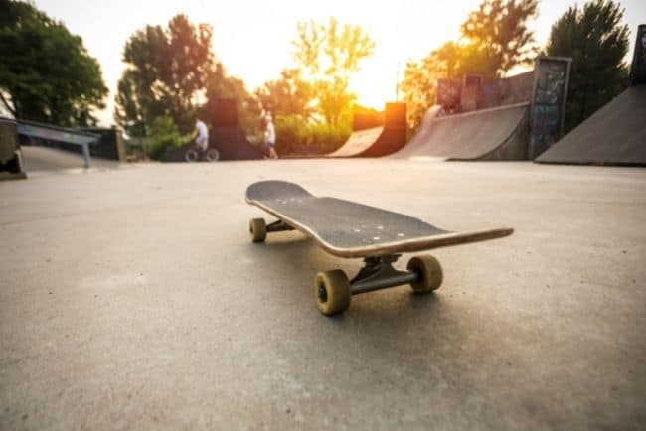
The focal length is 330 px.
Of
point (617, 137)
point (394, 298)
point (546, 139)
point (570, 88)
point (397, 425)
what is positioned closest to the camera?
point (397, 425)

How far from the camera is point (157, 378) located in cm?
88

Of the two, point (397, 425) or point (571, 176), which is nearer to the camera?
point (397, 425)

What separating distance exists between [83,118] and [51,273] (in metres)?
32.2

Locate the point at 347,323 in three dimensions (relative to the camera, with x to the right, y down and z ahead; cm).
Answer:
(8, 38, 115)

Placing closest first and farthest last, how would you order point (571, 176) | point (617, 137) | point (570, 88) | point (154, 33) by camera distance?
point (571, 176) → point (617, 137) → point (570, 88) → point (154, 33)

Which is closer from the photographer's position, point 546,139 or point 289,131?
point 546,139

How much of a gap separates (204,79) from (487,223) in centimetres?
4303

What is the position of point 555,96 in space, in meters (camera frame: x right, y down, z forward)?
(7.63, -3.90, 10.88)

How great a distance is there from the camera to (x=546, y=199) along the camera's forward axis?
3.57m

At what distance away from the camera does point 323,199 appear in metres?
2.38

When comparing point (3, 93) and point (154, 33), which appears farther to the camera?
point (154, 33)

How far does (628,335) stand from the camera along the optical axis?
103 cm

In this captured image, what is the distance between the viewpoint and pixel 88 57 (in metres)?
23.2

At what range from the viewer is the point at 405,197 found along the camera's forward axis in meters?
3.92

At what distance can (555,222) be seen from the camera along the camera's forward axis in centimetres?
253

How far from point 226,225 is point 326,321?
1.76m

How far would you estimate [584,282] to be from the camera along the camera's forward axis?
1442 mm

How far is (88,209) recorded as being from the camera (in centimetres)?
353

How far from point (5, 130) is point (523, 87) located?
14.6 metres

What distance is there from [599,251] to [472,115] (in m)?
13.3

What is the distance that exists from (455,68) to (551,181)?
32.3 metres

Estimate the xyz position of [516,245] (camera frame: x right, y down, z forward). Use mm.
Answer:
(1171, 184, 2006)
